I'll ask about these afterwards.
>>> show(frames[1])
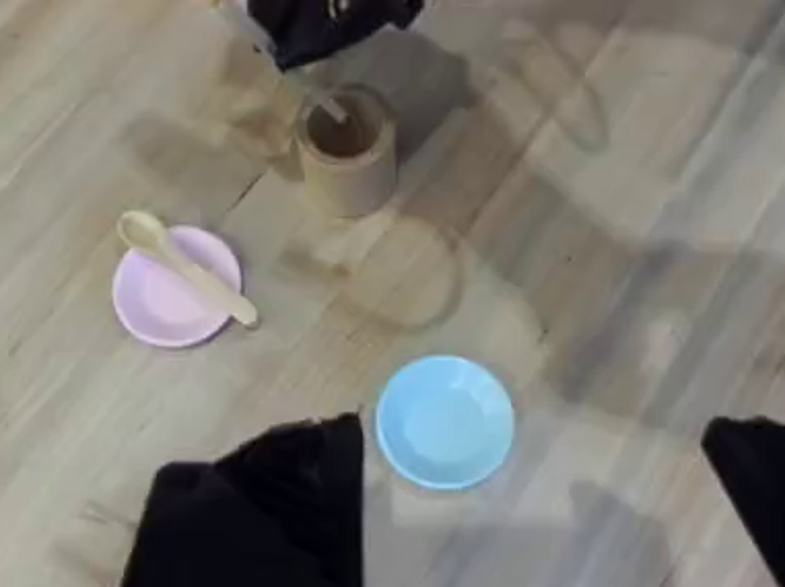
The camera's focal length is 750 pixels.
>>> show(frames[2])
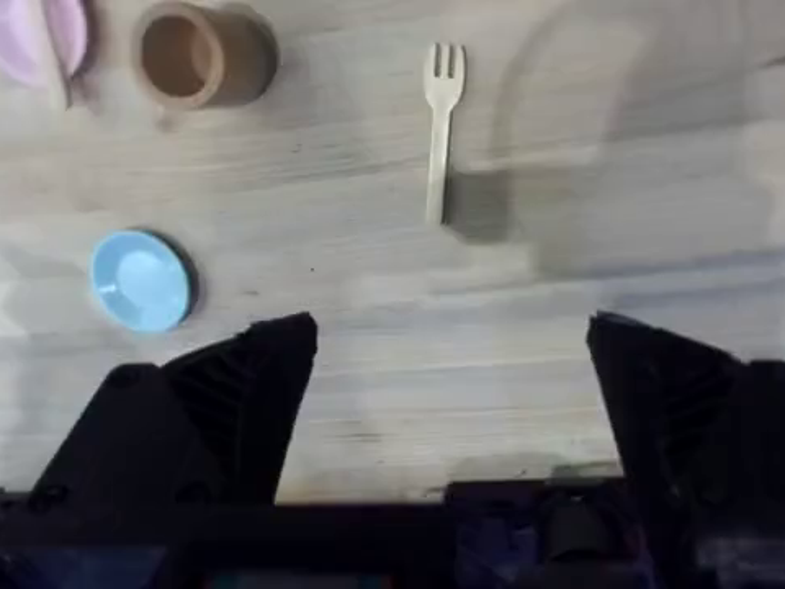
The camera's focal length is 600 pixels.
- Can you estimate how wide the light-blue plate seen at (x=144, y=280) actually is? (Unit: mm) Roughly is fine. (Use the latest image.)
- Around 82 millimetres across.
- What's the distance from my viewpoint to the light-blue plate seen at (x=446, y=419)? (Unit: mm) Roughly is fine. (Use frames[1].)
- That's 437 millimetres.
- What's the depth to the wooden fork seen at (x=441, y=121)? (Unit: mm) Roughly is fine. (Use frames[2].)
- The depth is 377 millimetres.
